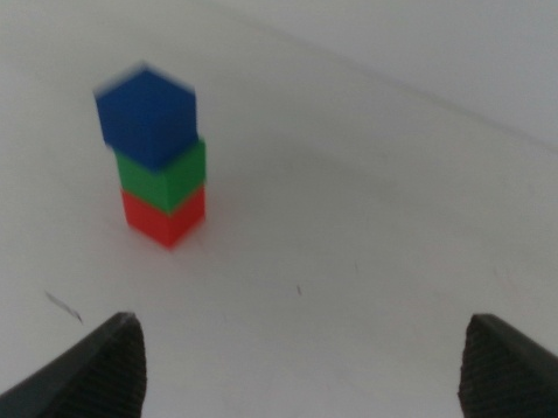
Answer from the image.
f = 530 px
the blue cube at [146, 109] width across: 76 mm
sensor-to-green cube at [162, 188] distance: 409 mm
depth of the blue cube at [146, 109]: 368 mm
